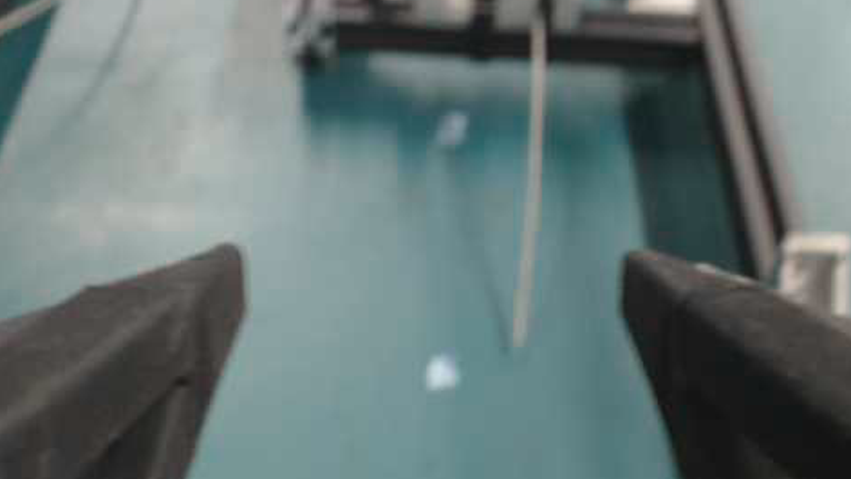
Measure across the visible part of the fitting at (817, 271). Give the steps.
Actual span ≈ 2.3 cm
Endpoints: (775, 270), (849, 273)
Span in the image = √((849 − 775)² + (273 − 270)²) = 74 px
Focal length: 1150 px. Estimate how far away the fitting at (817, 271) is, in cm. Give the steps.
Distance = focal length × actual span / span in the image = 1150 × 2.3 / 74 = 35.7 cm
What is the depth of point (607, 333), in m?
0.394
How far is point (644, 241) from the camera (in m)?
0.425
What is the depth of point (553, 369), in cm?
38.2
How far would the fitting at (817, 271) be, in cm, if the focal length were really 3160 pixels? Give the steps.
Distance = focal length × actual span / span in the image = 3160 × 2.3 / 74 = 98.2 cm
